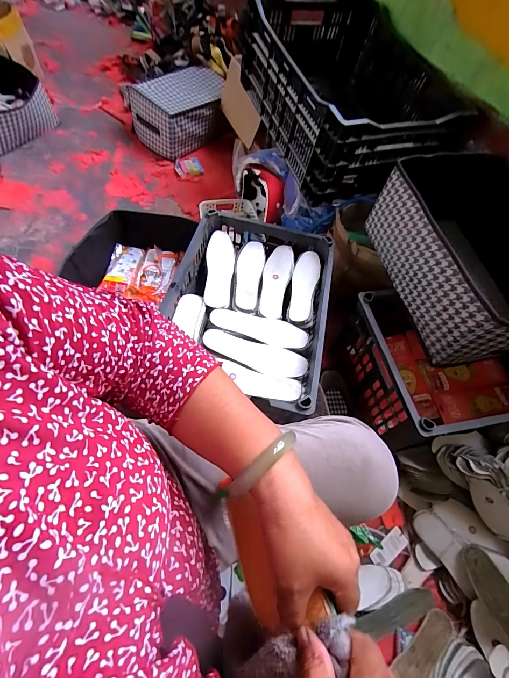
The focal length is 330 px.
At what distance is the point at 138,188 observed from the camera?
4.366 ft

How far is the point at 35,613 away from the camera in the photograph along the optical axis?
0.500 feet

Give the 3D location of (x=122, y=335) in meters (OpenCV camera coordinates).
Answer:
(-0.113, -0.003, 0.278)

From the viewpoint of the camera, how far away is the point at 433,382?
87.9 centimetres

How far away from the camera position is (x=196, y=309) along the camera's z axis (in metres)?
0.757

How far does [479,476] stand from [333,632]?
570mm

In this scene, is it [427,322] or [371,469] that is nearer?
[371,469]

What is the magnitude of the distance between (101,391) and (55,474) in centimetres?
10.3

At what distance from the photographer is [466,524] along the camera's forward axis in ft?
2.401

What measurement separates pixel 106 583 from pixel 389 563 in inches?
29.15

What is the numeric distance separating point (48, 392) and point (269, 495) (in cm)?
17.3

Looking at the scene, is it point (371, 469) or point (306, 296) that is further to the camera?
point (306, 296)

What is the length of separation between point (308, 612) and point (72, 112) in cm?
223.4

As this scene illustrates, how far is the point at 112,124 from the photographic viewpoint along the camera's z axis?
158.9cm

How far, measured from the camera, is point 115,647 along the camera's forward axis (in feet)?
0.585

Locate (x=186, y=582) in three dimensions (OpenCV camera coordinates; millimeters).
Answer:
(-55, 195, 261)

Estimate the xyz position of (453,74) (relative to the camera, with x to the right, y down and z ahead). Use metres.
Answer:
(0.538, -0.717, 0.881)

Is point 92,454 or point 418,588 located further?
point 418,588

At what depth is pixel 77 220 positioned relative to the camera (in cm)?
122.0

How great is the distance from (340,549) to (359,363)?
0.631 metres

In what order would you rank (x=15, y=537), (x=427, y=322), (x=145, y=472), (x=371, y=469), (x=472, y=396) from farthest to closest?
(x=472, y=396) > (x=427, y=322) > (x=371, y=469) > (x=145, y=472) > (x=15, y=537)

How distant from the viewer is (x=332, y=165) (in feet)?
2.539

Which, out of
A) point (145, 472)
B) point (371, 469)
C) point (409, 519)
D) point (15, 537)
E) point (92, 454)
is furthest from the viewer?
point (409, 519)
